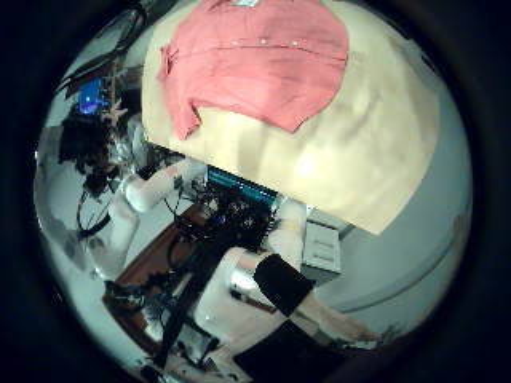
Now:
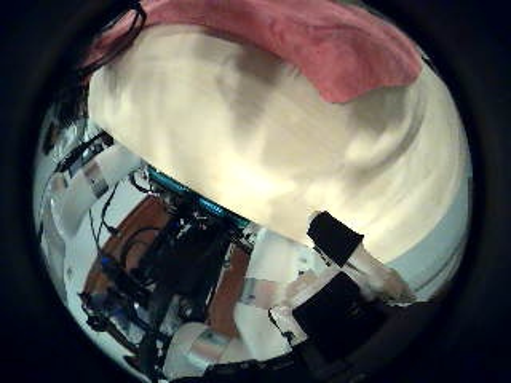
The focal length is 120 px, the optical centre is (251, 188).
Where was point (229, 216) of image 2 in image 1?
[262, 197]
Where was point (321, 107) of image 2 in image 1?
[291, 133]
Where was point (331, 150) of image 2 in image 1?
[299, 147]
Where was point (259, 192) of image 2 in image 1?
[276, 171]
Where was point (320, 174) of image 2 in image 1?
[298, 157]
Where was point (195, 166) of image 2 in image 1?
[247, 164]
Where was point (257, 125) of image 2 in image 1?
[272, 143]
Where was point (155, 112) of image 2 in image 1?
[226, 140]
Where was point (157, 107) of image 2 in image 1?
[227, 138]
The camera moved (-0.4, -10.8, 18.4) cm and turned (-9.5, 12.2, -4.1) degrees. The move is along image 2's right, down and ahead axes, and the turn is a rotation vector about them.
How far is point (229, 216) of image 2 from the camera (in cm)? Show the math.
Match in image 1: (262, 197)
Lens distortion: small
Corrected for the turn = (262, 197) rotated by (9.5, -12.2, 4.1) degrees = (236, 177)
Shift in y = 177 - 216 = -39 px
Pixels from centre = 177 - 188 = -11 px
Depth = (focal length * move down - pixels from centre * move ahead) / shift = (120 * (-10.8) - (-11) * 18.4) / (-39) = (-1296 - (-202.4)) / (-39) = -1093.6 / (-39) = 28.0 cm
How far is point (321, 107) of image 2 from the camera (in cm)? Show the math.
Match in image 1: (291, 133)
Lens distortion: too large to triangulate
Depth by eye ≈ 7.7 cm
